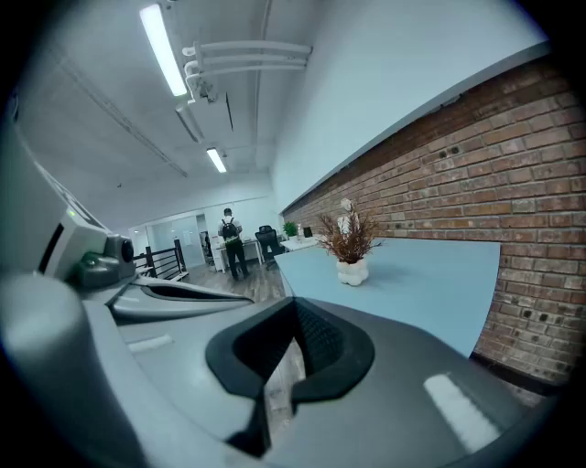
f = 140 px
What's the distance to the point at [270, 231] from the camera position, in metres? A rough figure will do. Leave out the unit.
2.86
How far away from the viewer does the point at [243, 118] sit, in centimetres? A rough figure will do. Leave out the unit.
207
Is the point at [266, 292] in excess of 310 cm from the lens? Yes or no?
No
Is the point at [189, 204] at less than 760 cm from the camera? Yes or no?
Yes
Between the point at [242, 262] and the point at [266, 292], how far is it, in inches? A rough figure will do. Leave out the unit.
53
